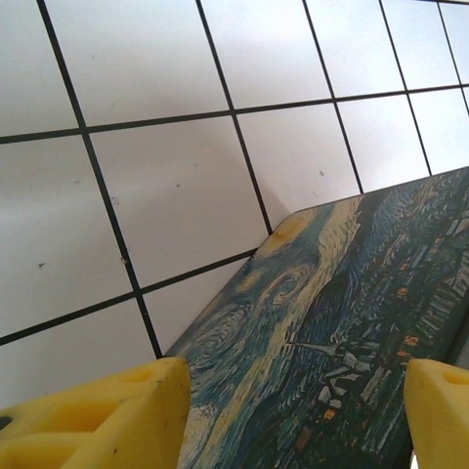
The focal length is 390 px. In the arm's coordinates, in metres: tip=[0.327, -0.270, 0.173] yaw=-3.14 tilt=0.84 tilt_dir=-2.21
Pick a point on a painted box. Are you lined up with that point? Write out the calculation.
Painted box: pixel (372, 294)
Spot straight below the gripper: (140, 335)
Offset right in the image ≈ 0.046 m
Offset up in the image ≈ 0.022 m
Image right, in the arm's axes = (cos(yaw), sin(yaw)) = (cos(-3.14), sin(-3.14)) = (-1.000, -0.002)
Image up, in the arm's axes = (-sin(yaw), cos(yaw)) = (0.002, -1.000)
Move = offset right × image right + offset up × image up = 0.046 × (-1.000, -0.002) + 0.022 × (0.002, -1.000) = (-0.046, -0.022) m
New position = tip + move = (0.327, -0.270) + (-0.046, -0.022) = (0.281, -0.292) m
Distance to move = √((-0.046)² + (-0.022)²) = 0.051 m
Lined up (within 0.02 m)? 0.051 ≥ 0.02, so no
